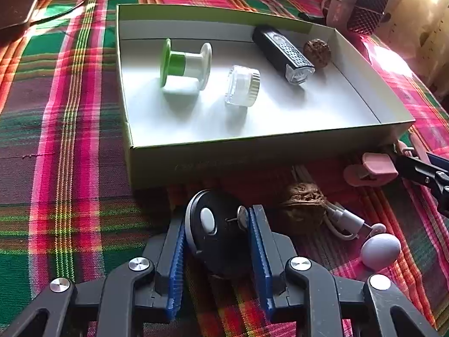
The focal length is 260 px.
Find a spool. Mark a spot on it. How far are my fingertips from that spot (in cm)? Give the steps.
Where the fingertips would meet: at (217, 215), depth ~ 13.1 cm
Spool: at (183, 64), depth ~ 16.9 cm
Ahead = object depth - fingertip depth = 16.9 - 13.1 = 3.8 cm
Right of the fingertips ~ -2.3 cm
Down from the fingertips ~ -8.9 cm
Straight-line distance = sqrt(ahead**2 + right**2 + down**2) = sqrt(3.8**2 + (-2.3)**2 + (-8.9)**2) = 9.9 cm
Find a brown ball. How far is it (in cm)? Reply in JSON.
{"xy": [316, 49], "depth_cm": 24.2}
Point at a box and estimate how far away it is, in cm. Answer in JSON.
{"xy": [175, 144], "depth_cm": 11.1}
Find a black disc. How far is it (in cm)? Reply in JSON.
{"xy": [221, 250], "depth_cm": 10.3}
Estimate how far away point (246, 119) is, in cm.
18.3
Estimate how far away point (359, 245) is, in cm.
14.3
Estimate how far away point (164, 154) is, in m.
0.11
